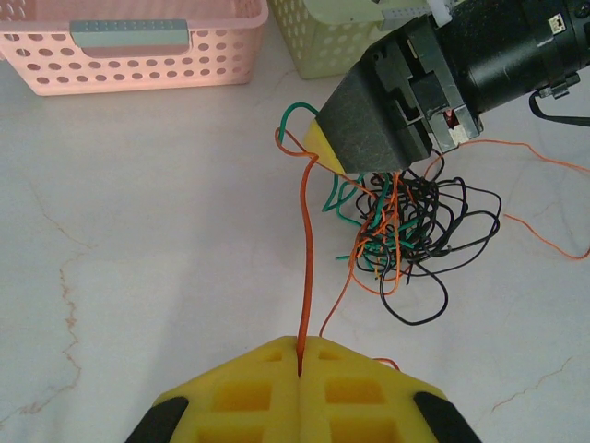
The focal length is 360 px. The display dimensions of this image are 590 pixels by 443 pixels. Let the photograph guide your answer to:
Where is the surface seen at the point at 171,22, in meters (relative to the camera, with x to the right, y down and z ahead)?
(-0.091, -0.145, 0.264)

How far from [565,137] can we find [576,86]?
0.086m

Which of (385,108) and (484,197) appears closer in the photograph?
(385,108)

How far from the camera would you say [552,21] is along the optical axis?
0.487ft

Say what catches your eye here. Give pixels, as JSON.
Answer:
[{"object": "red wire", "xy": [309, 249]}]

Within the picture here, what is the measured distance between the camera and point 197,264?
0.947 feet

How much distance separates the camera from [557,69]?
0.157 metres

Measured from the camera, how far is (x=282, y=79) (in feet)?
1.198

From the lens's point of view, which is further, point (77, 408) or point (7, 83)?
point (7, 83)

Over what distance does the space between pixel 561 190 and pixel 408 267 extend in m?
0.208

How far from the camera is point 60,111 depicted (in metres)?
0.314

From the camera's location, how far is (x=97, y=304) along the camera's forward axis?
0.266m

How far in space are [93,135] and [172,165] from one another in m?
0.073

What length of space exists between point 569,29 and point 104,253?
0.310 metres

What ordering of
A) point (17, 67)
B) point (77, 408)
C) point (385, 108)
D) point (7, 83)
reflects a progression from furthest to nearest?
point (7, 83), point (17, 67), point (77, 408), point (385, 108)

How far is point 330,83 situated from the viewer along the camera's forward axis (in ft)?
1.228

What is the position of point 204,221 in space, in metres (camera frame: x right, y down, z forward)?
(-0.076, 0.001, 0.301)

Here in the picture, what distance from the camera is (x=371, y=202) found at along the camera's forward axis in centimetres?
33.2
